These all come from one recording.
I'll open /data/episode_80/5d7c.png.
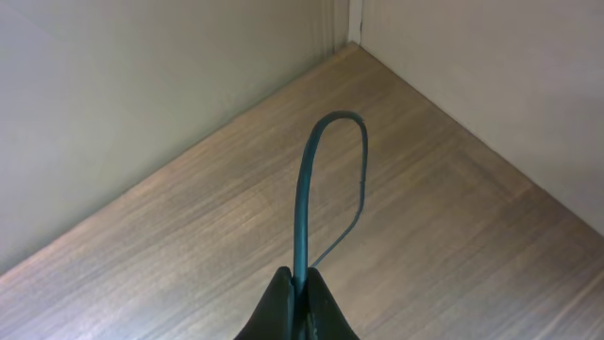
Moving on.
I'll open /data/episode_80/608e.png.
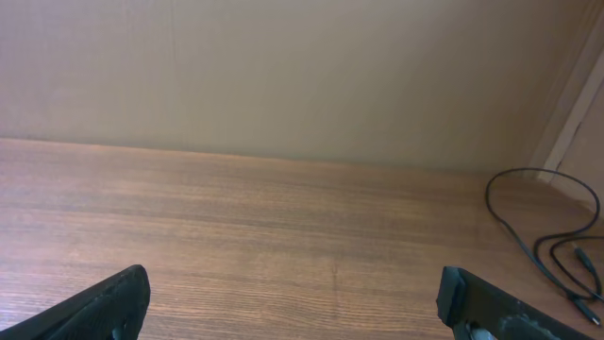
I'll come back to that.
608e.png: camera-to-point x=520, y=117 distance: 0.616 m
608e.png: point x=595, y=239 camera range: 0.464 m
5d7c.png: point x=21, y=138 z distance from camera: 0.366 m
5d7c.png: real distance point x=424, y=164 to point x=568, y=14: 0.233 m
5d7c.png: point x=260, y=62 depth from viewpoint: 0.510 m
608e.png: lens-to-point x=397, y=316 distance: 0.310 m
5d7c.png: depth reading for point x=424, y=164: 0.460 m
